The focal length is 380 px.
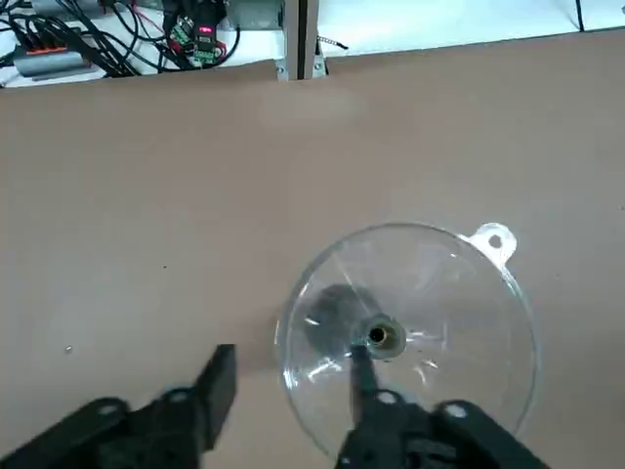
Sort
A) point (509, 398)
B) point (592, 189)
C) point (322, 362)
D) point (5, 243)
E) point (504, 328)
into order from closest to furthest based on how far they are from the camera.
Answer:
point (322, 362)
point (504, 328)
point (509, 398)
point (5, 243)
point (592, 189)

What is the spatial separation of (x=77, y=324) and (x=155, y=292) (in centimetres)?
11.1

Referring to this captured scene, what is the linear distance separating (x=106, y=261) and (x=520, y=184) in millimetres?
620

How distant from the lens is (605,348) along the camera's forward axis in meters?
0.541

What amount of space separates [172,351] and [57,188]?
289 mm

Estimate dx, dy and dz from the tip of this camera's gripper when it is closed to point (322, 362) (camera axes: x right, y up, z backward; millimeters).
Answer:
(13, -13, -38)

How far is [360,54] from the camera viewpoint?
0.601m

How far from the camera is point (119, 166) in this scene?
55.2 cm

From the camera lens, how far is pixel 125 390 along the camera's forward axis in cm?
50.0

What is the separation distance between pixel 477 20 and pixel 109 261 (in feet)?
2.260

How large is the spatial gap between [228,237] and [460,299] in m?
0.383

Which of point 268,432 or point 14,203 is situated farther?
point 14,203

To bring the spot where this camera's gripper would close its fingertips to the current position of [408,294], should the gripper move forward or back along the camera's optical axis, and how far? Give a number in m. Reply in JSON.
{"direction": "forward", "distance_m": 0.056}

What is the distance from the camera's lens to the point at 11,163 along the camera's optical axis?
0.544 m

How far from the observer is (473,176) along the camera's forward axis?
0.576m

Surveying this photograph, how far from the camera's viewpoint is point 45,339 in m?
0.506

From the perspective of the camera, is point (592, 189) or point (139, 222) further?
point (592, 189)

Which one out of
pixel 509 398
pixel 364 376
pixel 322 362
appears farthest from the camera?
pixel 509 398

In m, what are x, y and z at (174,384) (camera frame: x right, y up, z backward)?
(-0.187, -0.194, -0.505)

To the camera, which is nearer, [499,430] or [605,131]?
[499,430]

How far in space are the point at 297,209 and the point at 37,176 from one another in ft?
1.242

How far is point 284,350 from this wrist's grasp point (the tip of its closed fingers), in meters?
0.039

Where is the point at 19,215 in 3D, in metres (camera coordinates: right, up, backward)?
(-0.418, 0.035, -0.532)

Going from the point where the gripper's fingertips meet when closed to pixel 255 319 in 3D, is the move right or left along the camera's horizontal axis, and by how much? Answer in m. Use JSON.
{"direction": "left", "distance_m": 0.073}

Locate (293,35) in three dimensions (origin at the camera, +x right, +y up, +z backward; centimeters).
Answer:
(-2.7, 26.3, -48.5)

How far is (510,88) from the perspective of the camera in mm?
606

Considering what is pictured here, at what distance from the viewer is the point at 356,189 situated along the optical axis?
564mm
